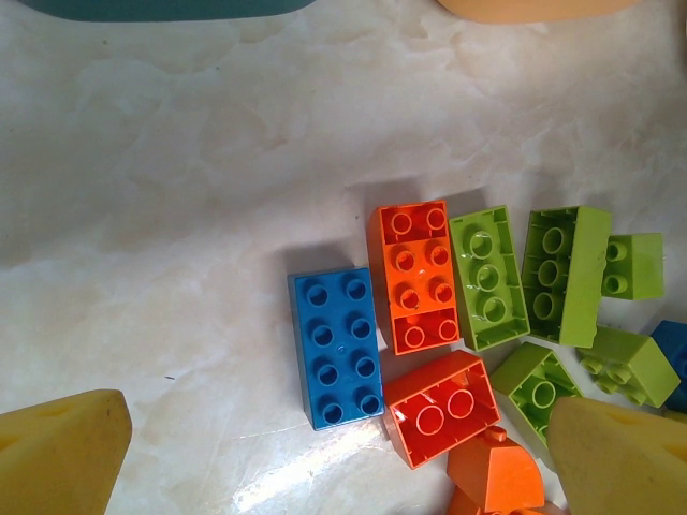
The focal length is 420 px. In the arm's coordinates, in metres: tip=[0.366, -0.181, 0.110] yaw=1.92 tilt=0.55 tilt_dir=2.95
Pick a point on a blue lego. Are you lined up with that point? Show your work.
Blue lego: at (333, 308)
Spot straight below the gripper: (275, 340)
Offset right in the image ≈ 0.020 m
Offset up in the image ≈ 0.015 m
Image right, in the arm's axes = (cos(yaw), sin(yaw)) = (cos(1.92), sin(1.92)) = (-0.342, 0.940)
Image up, in the arm's axes = (-sin(yaw), cos(yaw)) = (-0.940, -0.342)
Move = offset right * image right + offset up * image up = 0.020 * (-0.342, 0.940) + 0.015 * (-0.940, -0.342) = (-0.021, 0.014) m
Target = tip + move = (0.366, -0.181) + (-0.021, 0.014) = (0.345, -0.167) m
Length of the move = sqrt((-0.021)^2 + 0.014^2) = 0.025 m
Lined up (within 0.02 m)? 0.025 >= 0.02, so no
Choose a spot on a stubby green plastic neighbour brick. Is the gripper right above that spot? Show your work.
Stubby green plastic neighbour brick: at (492, 311)
Spot straight below the gripper: (275, 340)
Offset right in the image ≈ 0.103 m
Offset up in the image ≈ 0.010 m
Image right, in the arm's axes = (cos(yaw), sin(yaw)) = (cos(1.92), sin(1.92)) = (-0.342, 0.940)
Image up, in the arm's axes = (-sin(yaw), cos(yaw)) = (-0.940, -0.342)
Move = offset right * image right + offset up * image up = 0.103 * (-0.342, 0.940) + 0.010 * (-0.940, -0.342) = (-0.045, 0.093) m
Target = tip + move = (0.366, -0.181) + (-0.045, 0.093) = (0.321, -0.088) m
Length of the move = sqrt((-0.045)^2 + 0.093^2) = 0.103 m
Lined up (within 0.02 m)? 0.103 >= 0.02, so no
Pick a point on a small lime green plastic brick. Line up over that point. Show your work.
Small lime green plastic brick: at (626, 362)
Spot straight below the gripper: (275, 340)
Offset right in the image ≈ 0.164 m
Offset up in the image ≈ -0.014 m
Image right, in the arm's axes = (cos(yaw), sin(yaw)) = (cos(1.92), sin(1.92)) = (-0.342, 0.940)
Image up, in the arm's axes = (-sin(yaw), cos(yaw)) = (-0.940, -0.342)
Move = offset right * image right + offset up * image up = 0.164 * (-0.342, 0.940) + (-0.014) * (-0.940, -0.342) = (-0.043, 0.159) m
Target = tip + move = (0.366, -0.181) + (-0.043, 0.159) = (0.323, -0.022) m
Length of the move = sqrt((-0.043)^2 + 0.159^2) = 0.165 m
Already lined up (within 0.02 m)? 0.165 >= 0.02, so no
